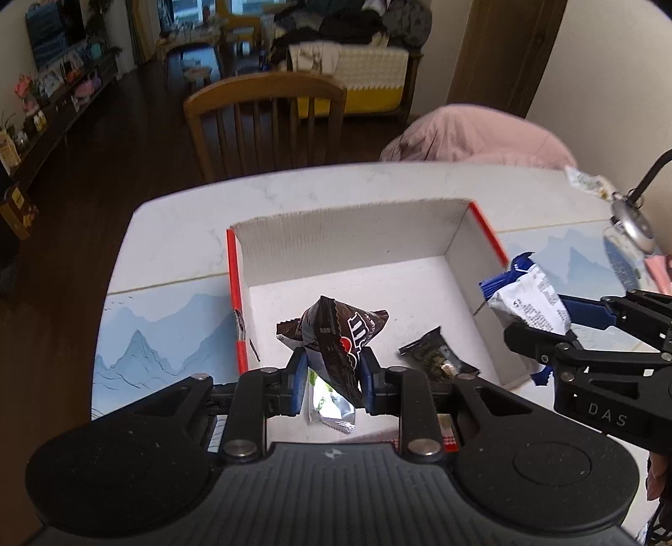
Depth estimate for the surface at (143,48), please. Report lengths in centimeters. The surface at (143,48) sits about 282.5 cm away.
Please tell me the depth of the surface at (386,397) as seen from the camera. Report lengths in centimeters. That's 10.0 cm.
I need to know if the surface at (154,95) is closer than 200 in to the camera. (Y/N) Y
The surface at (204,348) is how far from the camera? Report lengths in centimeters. Depth: 33.7 cm.
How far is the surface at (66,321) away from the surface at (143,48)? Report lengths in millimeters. About 4029 mm apart.
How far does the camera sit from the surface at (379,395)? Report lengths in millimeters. Close to 100 mm.
